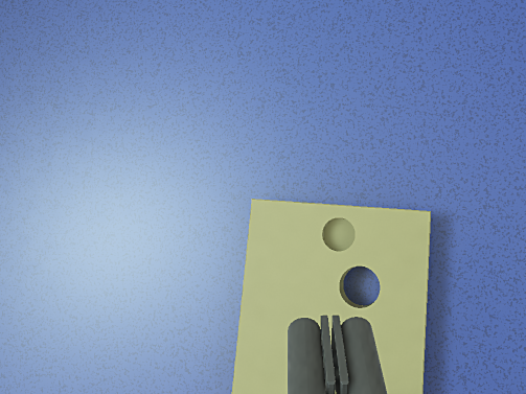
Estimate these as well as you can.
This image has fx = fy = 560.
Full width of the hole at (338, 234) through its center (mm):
16 mm
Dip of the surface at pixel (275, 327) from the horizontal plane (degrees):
0 degrees
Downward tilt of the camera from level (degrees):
73 degrees
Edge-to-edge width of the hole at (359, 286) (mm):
19 mm
